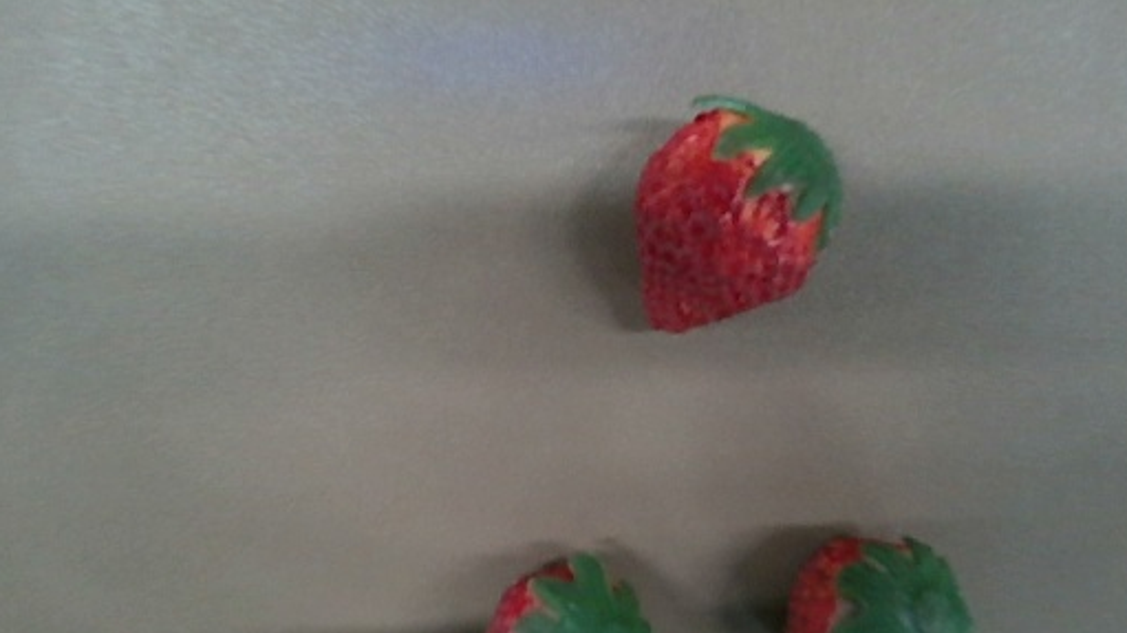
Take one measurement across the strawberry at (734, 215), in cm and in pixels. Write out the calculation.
Real size ≈ 3.0 cm
Edge pixels: (638, 215), (836, 215)
Size in the image = 836 - 638 = 198 px
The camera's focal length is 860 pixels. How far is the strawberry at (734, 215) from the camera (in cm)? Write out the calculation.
Distance = focal length · real size / size in the image = 860 · 3.0 / 198 = 13.0 cm
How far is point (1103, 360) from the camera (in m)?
0.161
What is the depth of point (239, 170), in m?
0.146
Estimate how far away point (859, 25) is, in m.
0.141
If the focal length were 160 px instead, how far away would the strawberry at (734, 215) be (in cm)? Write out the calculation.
Distance = focal length · real size / size in the image = 160 · 3.0 / 198 = 2.4 cm
